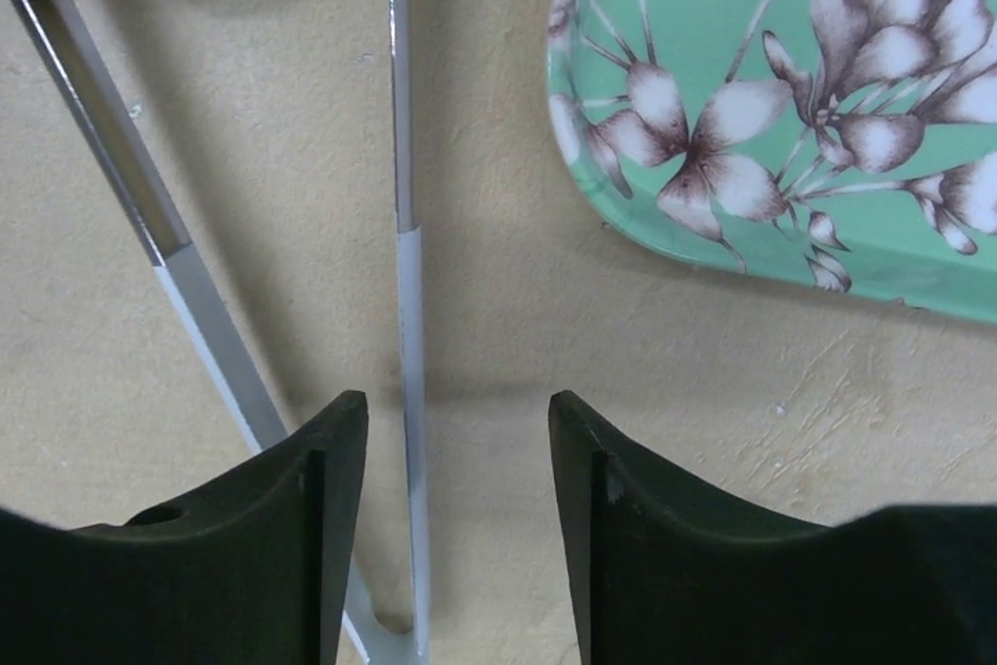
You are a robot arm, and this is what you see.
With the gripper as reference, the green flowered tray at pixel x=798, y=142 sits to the right.
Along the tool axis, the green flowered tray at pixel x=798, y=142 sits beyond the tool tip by 0.05m.
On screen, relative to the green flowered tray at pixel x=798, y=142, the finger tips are lower.
